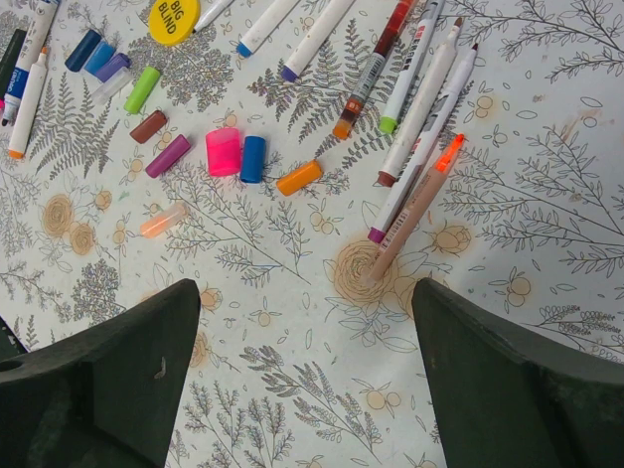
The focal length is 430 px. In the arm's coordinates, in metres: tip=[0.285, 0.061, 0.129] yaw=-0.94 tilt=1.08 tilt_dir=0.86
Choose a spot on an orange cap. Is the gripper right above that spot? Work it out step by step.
Orange cap: at (307, 173)
Spot straight below the gripper: (386, 294)
Gap right in the picture ~ -0.048 m
Gap up in the picture ~ 0.080 m
Picture right, in the arm's axes = (cos(yaw), sin(yaw)) = (cos(-0.94), sin(-0.94)) = (0.590, -0.808)
Picture up, in the arm's axes = (-sin(yaw), cos(yaw)) = (0.808, 0.590)
Move = gap right * picture right + gap up * picture up = -0.048 * (0.590, -0.808) + 0.080 * (0.808, 0.590) = (0.036, 0.086) m
Target = tip + move = (0.285, 0.061) + (0.036, 0.086) = (0.321, 0.147) m
Length of the move = sqrt(0.036**2 + 0.086**2) = 0.093 m
Lined up (within 0.02 m)? 0.093 >= 0.02, so no
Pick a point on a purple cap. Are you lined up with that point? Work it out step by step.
Purple cap: at (175, 150)
Spot straight below the gripper: (386, 294)
Gap right in the picture ~ -0.156 m
Gap up in the picture ~ 0.112 m
Picture right, in the arm's axes = (cos(yaw), sin(yaw)) = (cos(-0.94), sin(-0.94)) = (0.590, -0.808)
Picture up, in the arm's axes = (-sin(yaw), cos(yaw)) = (0.808, 0.590)
Move = gap right * picture right + gap up * picture up = -0.156 * (0.590, -0.808) + 0.112 * (0.808, 0.590) = (-0.002, 0.192) m
Target = tip + move = (0.285, 0.061) + (-0.002, 0.192) = (0.283, 0.253) m
Length of the move = sqrt((-0.002)**2 + 0.192**2) = 0.192 m
Lined up (within 0.02 m)? 0.192 >= 0.02, so no
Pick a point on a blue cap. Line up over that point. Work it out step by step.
Blue cap: at (254, 143)
Spot straight below the gripper: (386, 294)
Gap right in the picture ~ -0.086 m
Gap up in the picture ~ 0.105 m
Picture right, in the arm's axes = (cos(yaw), sin(yaw)) = (cos(-0.94), sin(-0.94)) = (0.590, -0.808)
Picture up, in the arm's axes = (-sin(yaw), cos(yaw)) = (0.808, 0.590)
Move = gap right * picture right + gap up * picture up = -0.086 * (0.590, -0.808) + 0.105 * (0.808, 0.590) = (0.034, 0.131) m
Target = tip + move = (0.285, 0.061) + (0.034, 0.131) = (0.319, 0.192) m
Length of the move = sqrt(0.034**2 + 0.131**2) = 0.135 m
Lined up before moving (within 0.02 m)? 0.135 >= 0.02, so no
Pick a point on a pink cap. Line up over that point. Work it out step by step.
Pink cap: at (223, 140)
Spot straight below the gripper: (386, 294)
Gap right in the picture ~ -0.110 m
Gap up in the picture ~ 0.110 m
Picture right, in the arm's axes = (cos(yaw), sin(yaw)) = (cos(-0.94), sin(-0.94)) = (0.590, -0.808)
Picture up, in the arm's axes = (-sin(yaw), cos(yaw)) = (0.808, 0.590)
Move = gap right * picture right + gap up * picture up = -0.110 * (0.590, -0.808) + 0.110 * (0.808, 0.590) = (0.024, 0.154) m
Target = tip + move = (0.285, 0.061) + (0.024, 0.154) = (0.309, 0.215) m
Length of the move = sqrt(0.024**2 + 0.154**2) = 0.156 m
Lined up before moving (within 0.02 m)? 0.156 >= 0.02, so no
